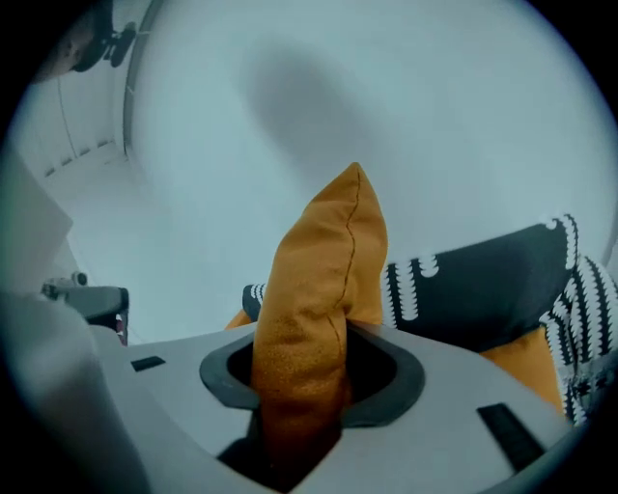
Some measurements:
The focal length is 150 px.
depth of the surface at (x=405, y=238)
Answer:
The surface at (x=405, y=238) sits about 0.351 meters away.
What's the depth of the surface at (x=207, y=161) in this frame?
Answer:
Somewhere near 0.500 meters.
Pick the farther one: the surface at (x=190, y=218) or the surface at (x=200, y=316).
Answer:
That's the surface at (x=200, y=316).
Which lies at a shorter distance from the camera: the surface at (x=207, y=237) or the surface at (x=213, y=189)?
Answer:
That would be the surface at (x=213, y=189).
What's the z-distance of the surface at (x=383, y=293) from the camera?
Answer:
Estimated at 0.392 meters.
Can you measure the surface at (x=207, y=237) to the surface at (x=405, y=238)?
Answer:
My estimate is 1.081 meters.
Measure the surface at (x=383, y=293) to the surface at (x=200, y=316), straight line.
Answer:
1.557 meters
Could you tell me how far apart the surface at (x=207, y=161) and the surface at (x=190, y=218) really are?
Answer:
Around 0.553 meters.
